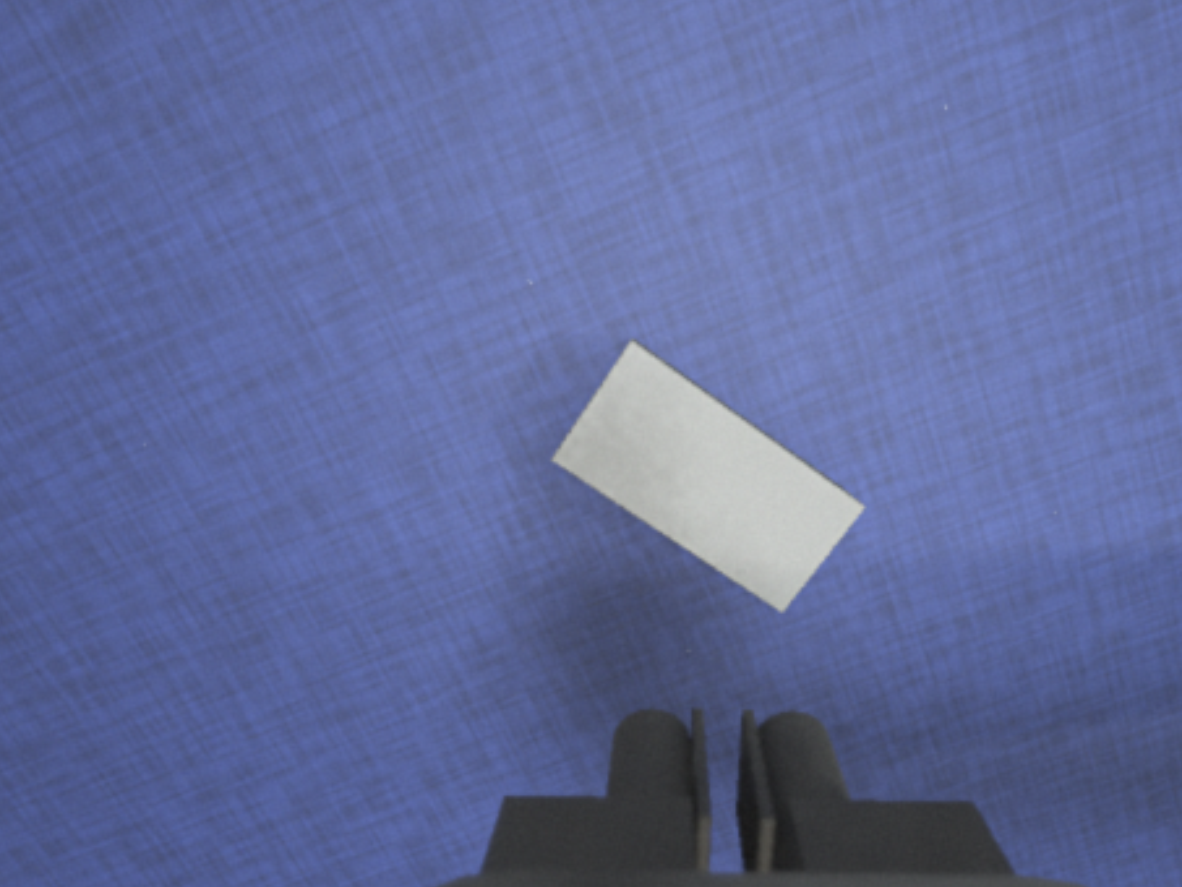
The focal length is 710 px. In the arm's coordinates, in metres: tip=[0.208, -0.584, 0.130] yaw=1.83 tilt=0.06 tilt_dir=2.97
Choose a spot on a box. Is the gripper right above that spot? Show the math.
Box: at (705, 478)
Going straight down, the gripper lands at: (675, 483)
Offset right in the picture ~ 0.013 m
Offset up in the picture ~ 0.003 m
Picture right, in the arm's axes = (cos(yaw), sin(yaw)) = (cos(1.83), sin(1.83)) = (-0.256, 0.967)
Picture up, in the arm's axes = (-sin(yaw), cos(yaw)) = (-0.967, -0.256)
Move = offset right * picture right + offset up * picture up = 0.013 * (-0.256, 0.967) + 0.003 * (-0.967, -0.256) = (-0.006, 0.012) m
Goal = tip + move = (0.208, -0.584) + (-0.006, 0.012) = (0.202, -0.572) m
Length of the move = sqrt((-0.006)**2 + 0.012**2) = 0.013 m
Lined up (within 0.02 m)? 0.013 < 0.02, so yes
